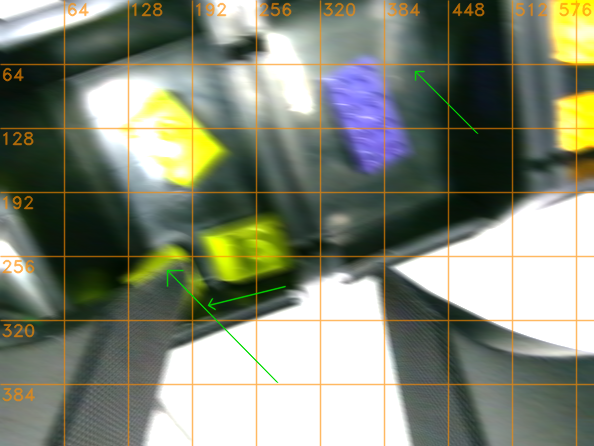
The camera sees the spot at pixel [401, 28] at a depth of 8.5 inches.
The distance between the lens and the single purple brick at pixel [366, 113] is 8.6 inches.
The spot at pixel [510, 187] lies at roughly 7.5 inches from the camera.
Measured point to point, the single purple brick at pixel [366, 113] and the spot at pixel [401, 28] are 2.2 inches apart.
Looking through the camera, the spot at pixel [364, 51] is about 8.5 inches away.
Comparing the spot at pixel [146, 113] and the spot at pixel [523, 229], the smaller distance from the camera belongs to the spot at pixel [146, 113].
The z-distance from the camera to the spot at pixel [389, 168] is 9.4 inches.
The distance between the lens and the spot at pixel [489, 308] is 11.4 inches.
